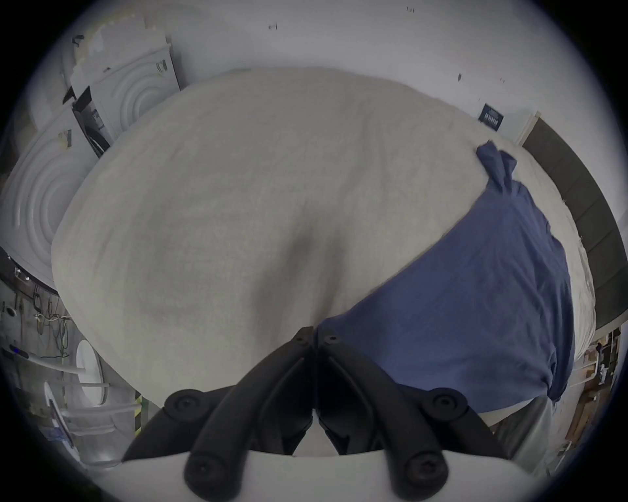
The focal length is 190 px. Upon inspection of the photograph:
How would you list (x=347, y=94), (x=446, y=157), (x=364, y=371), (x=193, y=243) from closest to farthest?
(x=364, y=371) → (x=193, y=243) → (x=446, y=157) → (x=347, y=94)

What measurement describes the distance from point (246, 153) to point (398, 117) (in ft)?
1.064

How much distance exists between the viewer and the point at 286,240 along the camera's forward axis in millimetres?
168

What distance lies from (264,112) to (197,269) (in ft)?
1.048

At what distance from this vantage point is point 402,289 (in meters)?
0.150

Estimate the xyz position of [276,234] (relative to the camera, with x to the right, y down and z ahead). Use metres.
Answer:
(-0.035, -0.016, 0.170)

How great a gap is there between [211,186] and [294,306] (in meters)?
0.175

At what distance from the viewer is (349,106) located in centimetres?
31.0

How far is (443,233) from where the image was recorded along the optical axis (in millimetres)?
181

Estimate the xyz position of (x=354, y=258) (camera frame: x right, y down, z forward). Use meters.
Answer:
(0.036, 0.006, 0.163)

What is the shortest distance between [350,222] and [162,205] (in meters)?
0.236

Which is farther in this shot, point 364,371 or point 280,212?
point 280,212

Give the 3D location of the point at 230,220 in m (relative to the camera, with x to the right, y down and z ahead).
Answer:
(-0.085, -0.032, 0.176)

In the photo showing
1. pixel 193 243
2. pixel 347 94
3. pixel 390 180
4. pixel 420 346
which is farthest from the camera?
pixel 347 94

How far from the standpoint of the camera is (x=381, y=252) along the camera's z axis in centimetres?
16.6

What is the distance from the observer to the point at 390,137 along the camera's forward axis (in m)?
0.258

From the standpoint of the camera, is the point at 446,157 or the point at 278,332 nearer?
the point at 278,332

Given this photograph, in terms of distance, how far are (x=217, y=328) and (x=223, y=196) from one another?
0.140 metres

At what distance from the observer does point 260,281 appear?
0.494ft

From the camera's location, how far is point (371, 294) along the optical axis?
0.487ft

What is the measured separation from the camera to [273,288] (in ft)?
0.488

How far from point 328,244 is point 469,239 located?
6.96 inches

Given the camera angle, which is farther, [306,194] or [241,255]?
[306,194]
